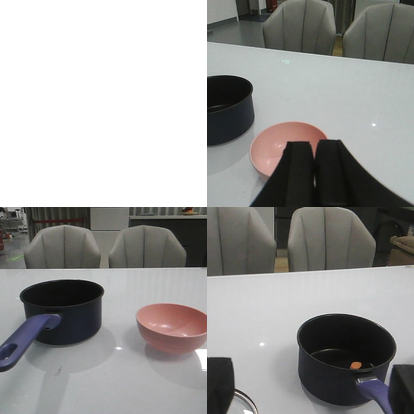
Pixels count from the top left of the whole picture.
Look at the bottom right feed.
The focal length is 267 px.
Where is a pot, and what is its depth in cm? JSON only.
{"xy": [346, 356], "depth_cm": 55.2}
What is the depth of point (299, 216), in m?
1.33
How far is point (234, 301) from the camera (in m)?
0.74
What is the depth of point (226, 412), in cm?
9.4
